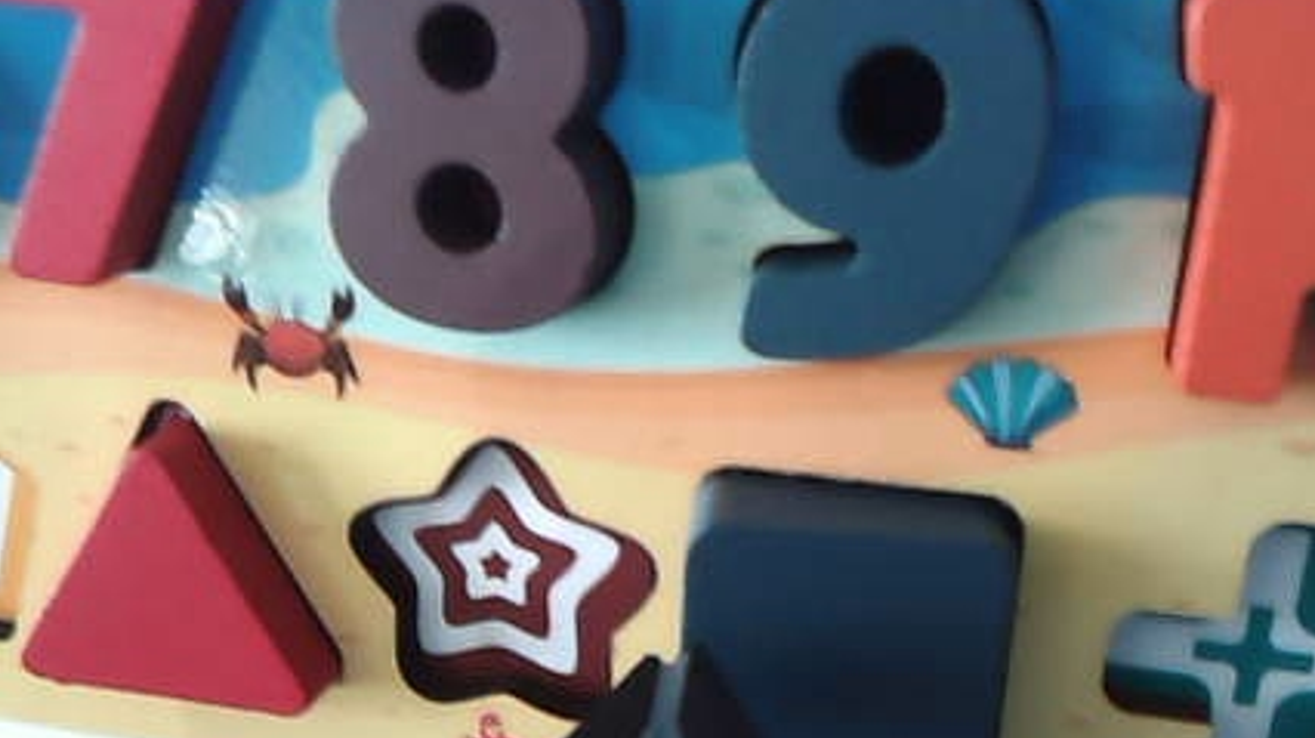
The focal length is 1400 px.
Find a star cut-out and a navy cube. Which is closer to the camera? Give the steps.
Star cut-out: at (513, 591), depth ≈ 15.4 cm
Navy cube: at (850, 606), depth ≈ 13.3 cm
Depths: 13.3 < 15.4
Closer to the camera: navy cube
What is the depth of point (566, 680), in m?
0.157
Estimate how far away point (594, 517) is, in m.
0.145
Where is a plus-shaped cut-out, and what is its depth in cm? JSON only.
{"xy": [1288, 680], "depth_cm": 14.1}
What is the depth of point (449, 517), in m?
0.152
